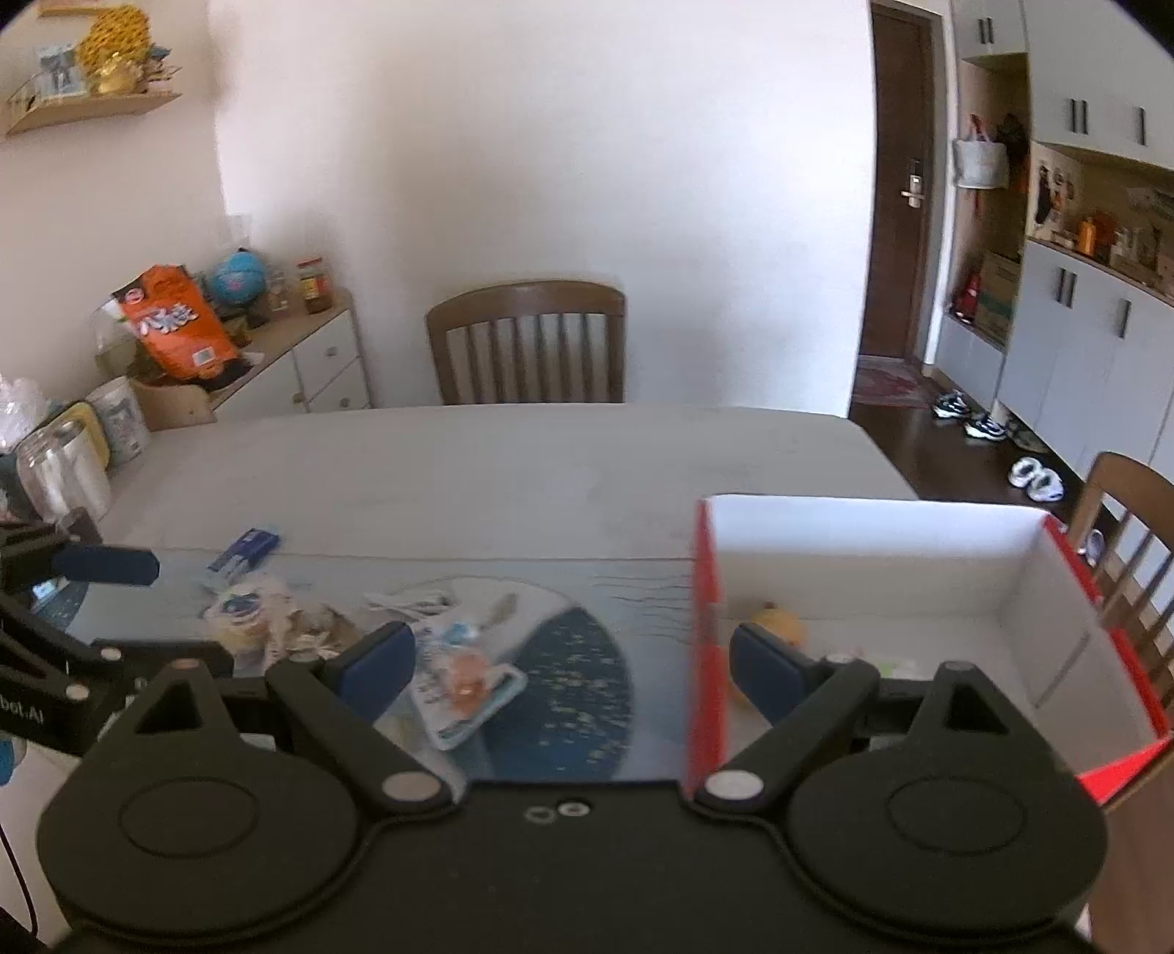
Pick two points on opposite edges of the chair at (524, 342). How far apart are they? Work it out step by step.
Real span ≈ 43.8 cm
Edges: (429, 343), (625, 341)
Span in pixels = sqrt((625 - 429)^2 + (343 - 341)^2) = 196 px
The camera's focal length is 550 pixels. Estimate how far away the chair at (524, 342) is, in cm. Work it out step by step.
Depth = focal length * real span / span in pixels = 550 * 43.8 / 196 = 122.9 cm
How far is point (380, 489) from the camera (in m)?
0.561
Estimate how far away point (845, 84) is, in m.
0.830
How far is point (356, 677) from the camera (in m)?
0.095
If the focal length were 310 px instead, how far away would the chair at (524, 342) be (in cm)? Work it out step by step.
Depth = focal length * real span / span in pixels = 310 * 43.8 / 196 = 69.3 cm
